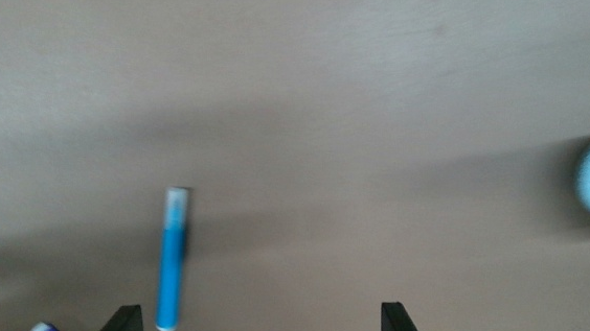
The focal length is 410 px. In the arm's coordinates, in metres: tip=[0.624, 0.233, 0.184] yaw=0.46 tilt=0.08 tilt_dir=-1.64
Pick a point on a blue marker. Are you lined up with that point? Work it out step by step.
Blue marker: pixel (176, 195)
Going straight down, the gripper lands at: (283, 193)
Gap right in the picture ≈ -0.091 m
Gap up in the picture ≈ -0.001 m
Picture right, in the arm's axes = (cos(yaw), sin(yaw)) = (cos(0.46), sin(0.46)) = (0.896, 0.444)
Picture up, in the arm's axes = (-sin(yaw), cos(yaw)) = (-0.444, 0.896)
Move = gap right · picture right + gap up · picture up = -0.091 · (0.896, 0.444) + (-0.001) · (-0.444, 0.896) = (-0.081, -0.041) m
Goal = tip + move = (0.624, 0.233) + (-0.081, -0.041) = (0.543, 0.192) m
Length of the move = √((-0.081)² + (-0.041)²) = 0.091 m
Lined up (within 0.02 m)? 0.091 ≥ 0.02, so no
